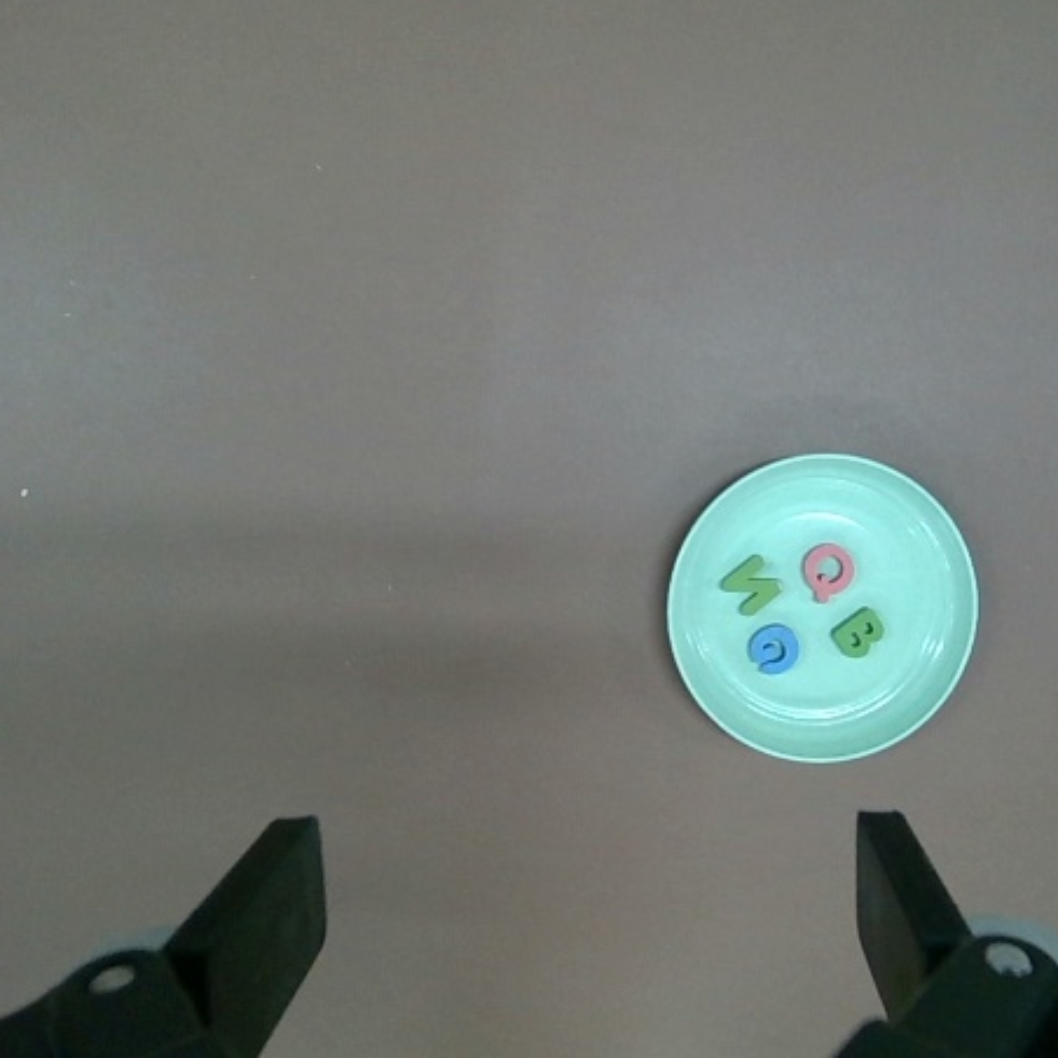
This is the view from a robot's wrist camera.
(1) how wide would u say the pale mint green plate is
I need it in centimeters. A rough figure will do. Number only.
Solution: 20
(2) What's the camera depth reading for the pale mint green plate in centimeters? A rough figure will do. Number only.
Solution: 59
